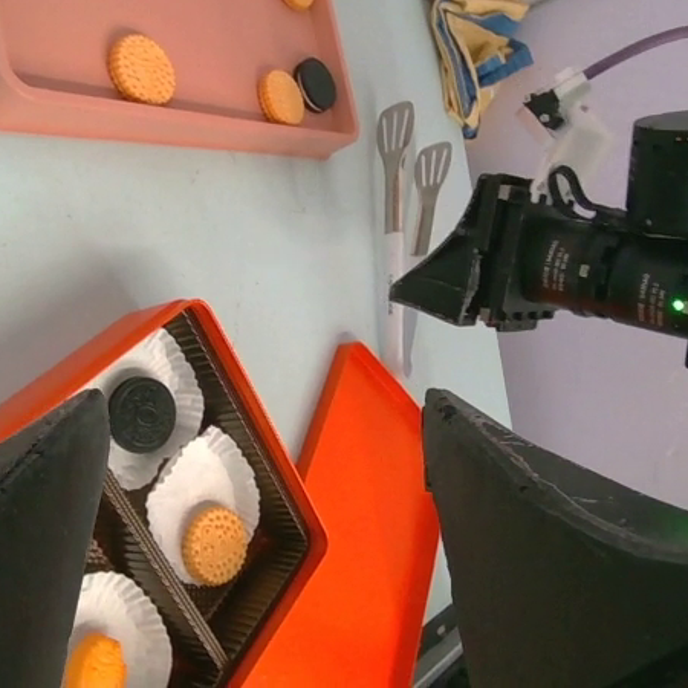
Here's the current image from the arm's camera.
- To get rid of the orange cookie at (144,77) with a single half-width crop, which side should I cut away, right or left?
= left
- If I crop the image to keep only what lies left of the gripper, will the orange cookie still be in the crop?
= yes
